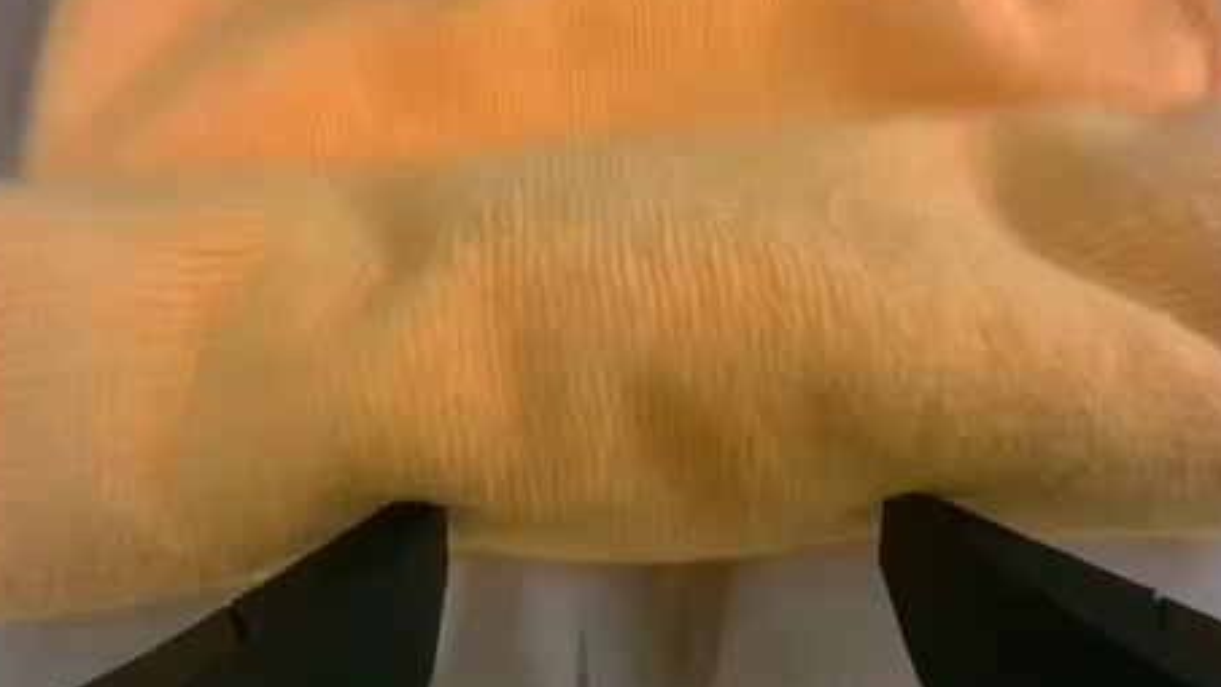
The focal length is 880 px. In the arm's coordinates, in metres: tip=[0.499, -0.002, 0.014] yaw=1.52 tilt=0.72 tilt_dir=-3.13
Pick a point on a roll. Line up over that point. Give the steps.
Roll: at (637, 491)
Where the gripper would land: (692, 534)
Error right in the picture: about -0.007 m
Error up in the picture: about 0.005 m
Picture right, in the arm's axes = (cos(yaw), sin(yaw)) = (cos(1.52), sin(1.52)) = (0.051, 0.999)
Picture up, in the arm's axes = (-sin(yaw), cos(yaw)) = (-0.999, 0.051)
Move = error right * picture right + error up * picture up = -0.007 * (0.051, 0.999) + 0.005 * (-0.999, 0.051) = (-0.005, -0.007) m
Target = tip + move = (0.499, -0.002) + (-0.005, -0.007) = (0.494, -0.009) m
Distance to move = sqrt((-0.005)^2 + (-0.007)^2) = 0.009 m
Lined up before moving (within 0.02 m)? 0.009 < 0.02, so yes
